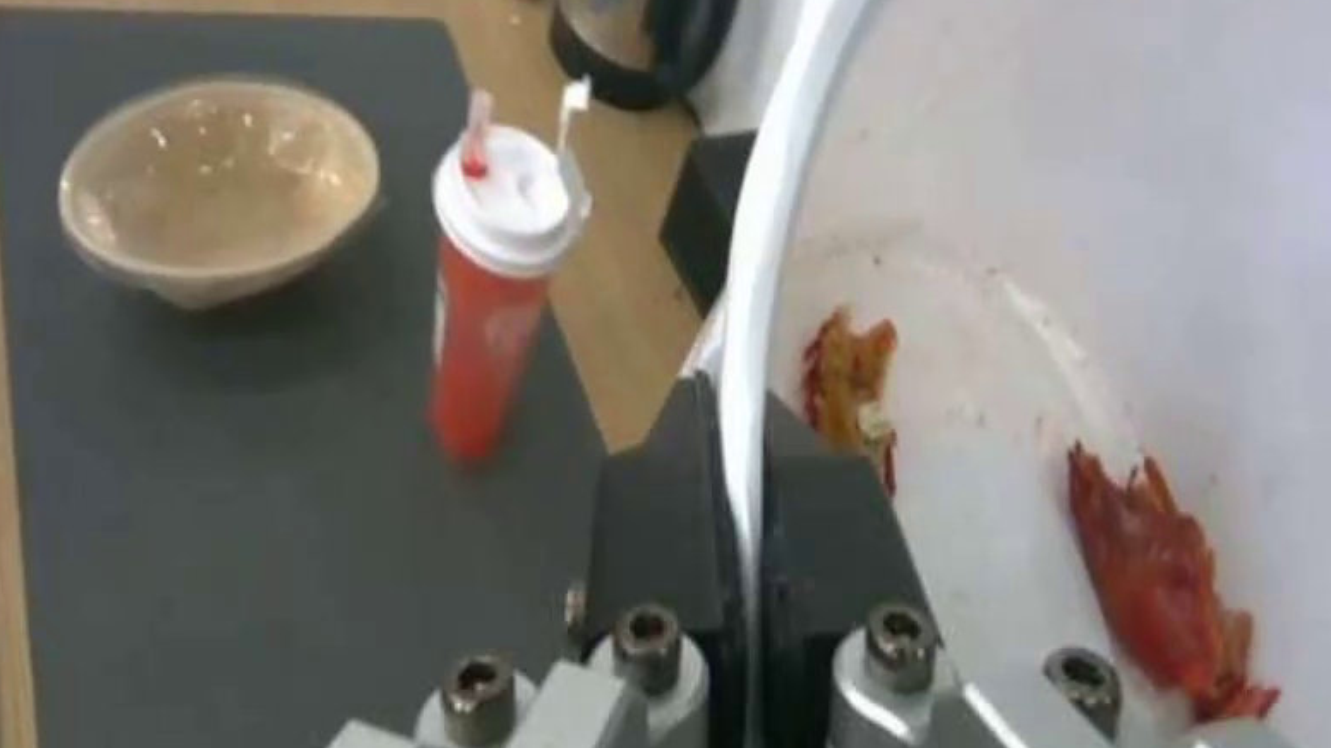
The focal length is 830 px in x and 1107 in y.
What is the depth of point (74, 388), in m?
0.56
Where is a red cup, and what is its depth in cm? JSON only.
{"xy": [498, 309], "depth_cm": 53.5}
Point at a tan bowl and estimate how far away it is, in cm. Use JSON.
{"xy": [220, 184], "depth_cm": 64.9}
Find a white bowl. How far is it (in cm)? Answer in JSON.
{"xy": [1167, 323], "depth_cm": 21.6}
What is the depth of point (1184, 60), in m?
0.19
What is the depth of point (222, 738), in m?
0.50
